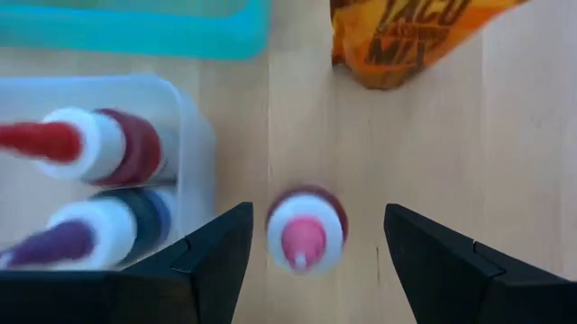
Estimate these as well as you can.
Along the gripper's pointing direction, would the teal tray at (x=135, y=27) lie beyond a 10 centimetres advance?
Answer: nope
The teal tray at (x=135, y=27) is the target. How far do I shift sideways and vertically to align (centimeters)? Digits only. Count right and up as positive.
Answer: -9.6, 7.2
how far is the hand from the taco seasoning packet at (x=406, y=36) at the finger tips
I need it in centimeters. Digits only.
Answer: 9.2
